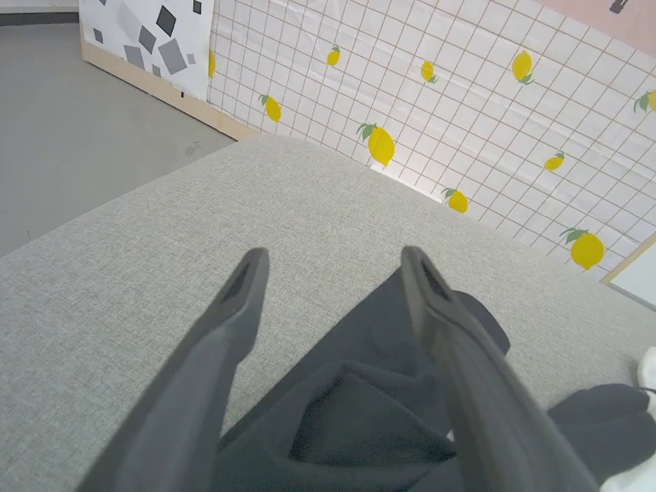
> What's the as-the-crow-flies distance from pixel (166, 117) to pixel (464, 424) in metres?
1.276 m.
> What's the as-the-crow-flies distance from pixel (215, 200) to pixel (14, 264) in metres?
0.150 m.
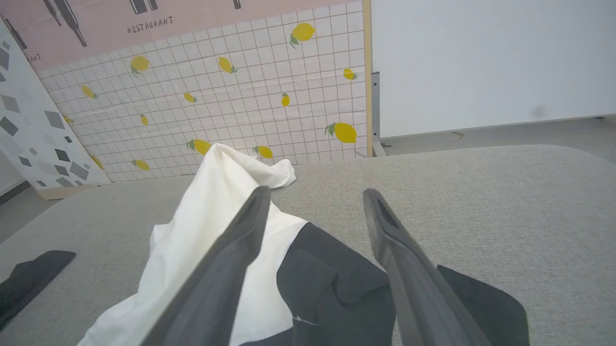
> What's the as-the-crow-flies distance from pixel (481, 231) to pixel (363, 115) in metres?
0.671 m.
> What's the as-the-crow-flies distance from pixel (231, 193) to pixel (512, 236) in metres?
0.313 m.
